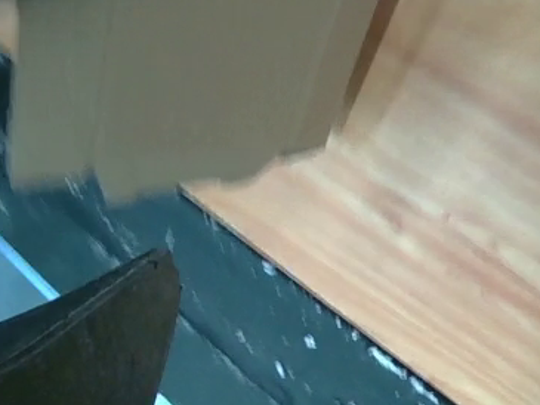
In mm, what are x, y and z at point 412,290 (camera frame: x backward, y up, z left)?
(-288, -41, -66)

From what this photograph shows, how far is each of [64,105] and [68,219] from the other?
233 millimetres

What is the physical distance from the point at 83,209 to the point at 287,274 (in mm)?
157

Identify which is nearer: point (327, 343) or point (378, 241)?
point (378, 241)

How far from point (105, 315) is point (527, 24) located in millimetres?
202

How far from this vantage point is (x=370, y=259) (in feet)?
0.983

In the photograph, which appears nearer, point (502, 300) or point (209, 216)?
point (502, 300)

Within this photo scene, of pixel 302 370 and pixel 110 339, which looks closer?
pixel 110 339

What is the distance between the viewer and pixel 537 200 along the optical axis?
0.810ft

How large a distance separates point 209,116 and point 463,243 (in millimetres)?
121

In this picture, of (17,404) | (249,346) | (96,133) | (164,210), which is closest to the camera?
(17,404)

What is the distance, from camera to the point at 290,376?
0.336m

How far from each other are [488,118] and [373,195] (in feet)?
0.216

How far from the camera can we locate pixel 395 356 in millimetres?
298

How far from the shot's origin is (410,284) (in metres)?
0.288

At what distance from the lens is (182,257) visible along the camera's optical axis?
374 mm

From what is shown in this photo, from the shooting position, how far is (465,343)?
27.5 cm

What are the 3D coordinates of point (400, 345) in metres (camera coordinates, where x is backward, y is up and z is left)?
(-0.295, -0.067, -0.062)

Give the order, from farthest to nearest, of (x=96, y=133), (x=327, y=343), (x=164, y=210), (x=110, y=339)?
1. (x=164, y=210)
2. (x=327, y=343)
3. (x=96, y=133)
4. (x=110, y=339)

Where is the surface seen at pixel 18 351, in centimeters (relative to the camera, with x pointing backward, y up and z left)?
(-9.4, -2.1, 3.4)

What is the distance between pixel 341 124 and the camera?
30.0 centimetres

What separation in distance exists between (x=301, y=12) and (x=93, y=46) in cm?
7.5

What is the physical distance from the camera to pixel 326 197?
1.020 ft
